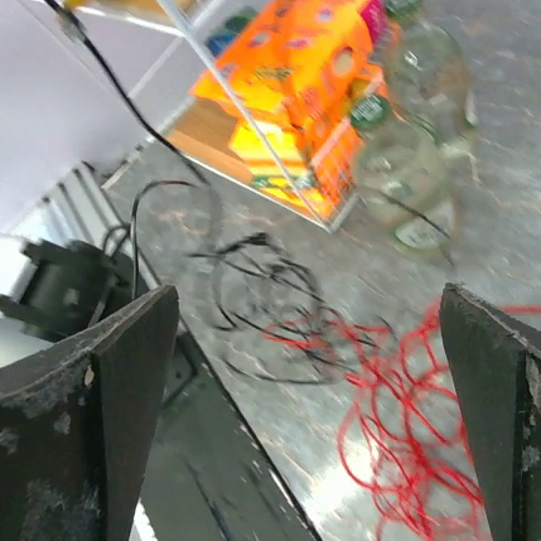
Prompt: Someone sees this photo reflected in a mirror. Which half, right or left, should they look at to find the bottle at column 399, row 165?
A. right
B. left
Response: B

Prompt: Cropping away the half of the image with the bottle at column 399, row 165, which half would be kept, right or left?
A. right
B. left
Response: B

